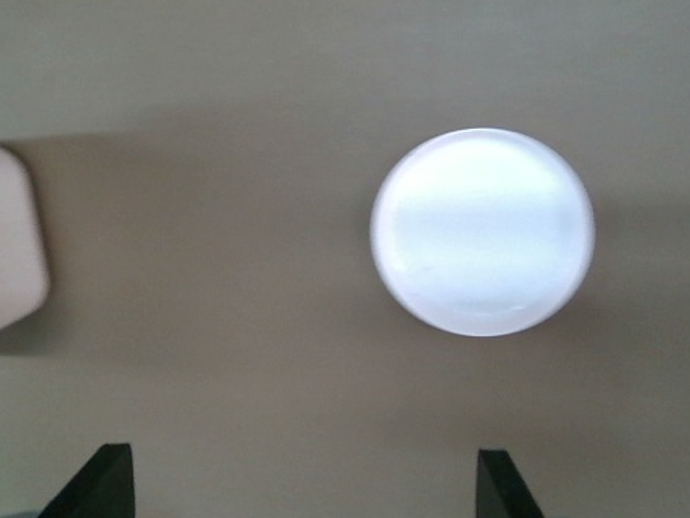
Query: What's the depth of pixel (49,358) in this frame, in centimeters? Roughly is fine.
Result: Around 71 centimeters
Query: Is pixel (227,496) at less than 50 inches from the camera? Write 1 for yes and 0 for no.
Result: 1
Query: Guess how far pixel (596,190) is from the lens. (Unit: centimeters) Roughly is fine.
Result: Around 49 centimeters
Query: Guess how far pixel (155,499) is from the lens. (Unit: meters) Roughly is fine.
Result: Around 0.71 meters
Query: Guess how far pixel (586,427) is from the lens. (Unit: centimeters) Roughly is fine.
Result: Around 54 centimeters
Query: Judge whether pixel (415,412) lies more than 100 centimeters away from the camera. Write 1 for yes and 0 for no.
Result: 0
